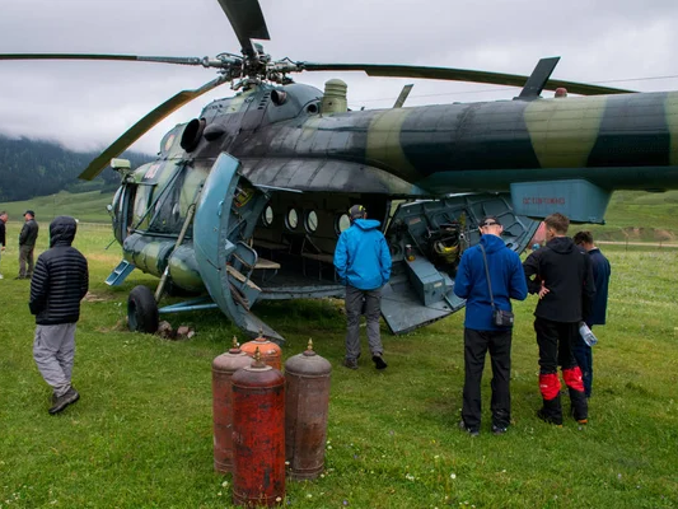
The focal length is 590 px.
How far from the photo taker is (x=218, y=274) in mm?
7229

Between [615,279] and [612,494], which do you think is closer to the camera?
[612,494]

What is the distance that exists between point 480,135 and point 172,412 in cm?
463

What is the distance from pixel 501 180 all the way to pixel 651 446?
10.9 ft

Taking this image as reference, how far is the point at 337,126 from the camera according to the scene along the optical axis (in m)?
8.62

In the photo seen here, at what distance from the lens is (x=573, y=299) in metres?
5.62

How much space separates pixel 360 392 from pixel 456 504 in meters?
2.53

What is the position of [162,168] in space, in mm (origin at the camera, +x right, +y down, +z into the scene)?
(-3177, -1543, 10621)

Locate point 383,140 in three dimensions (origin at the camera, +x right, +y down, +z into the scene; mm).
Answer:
(599, -1533, 7962)

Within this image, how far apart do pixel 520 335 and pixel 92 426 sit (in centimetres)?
722

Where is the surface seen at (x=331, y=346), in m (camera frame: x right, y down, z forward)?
(-0.11, 1.37, 8.77)

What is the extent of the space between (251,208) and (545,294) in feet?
13.1

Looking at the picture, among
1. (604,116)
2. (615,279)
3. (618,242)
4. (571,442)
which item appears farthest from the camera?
(618,242)

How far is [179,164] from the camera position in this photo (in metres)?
10.2

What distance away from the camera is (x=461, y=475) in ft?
14.7

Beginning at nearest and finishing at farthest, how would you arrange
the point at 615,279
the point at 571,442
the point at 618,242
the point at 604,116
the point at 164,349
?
the point at 571,442 < the point at 604,116 < the point at 164,349 < the point at 615,279 < the point at 618,242

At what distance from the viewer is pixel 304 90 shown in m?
9.67

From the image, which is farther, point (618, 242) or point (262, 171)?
point (618, 242)

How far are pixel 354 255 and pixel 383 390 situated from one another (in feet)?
5.47

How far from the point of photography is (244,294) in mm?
7835

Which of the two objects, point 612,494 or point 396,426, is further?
point 396,426

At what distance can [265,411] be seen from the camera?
3849 mm

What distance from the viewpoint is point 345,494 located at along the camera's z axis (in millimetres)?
4149
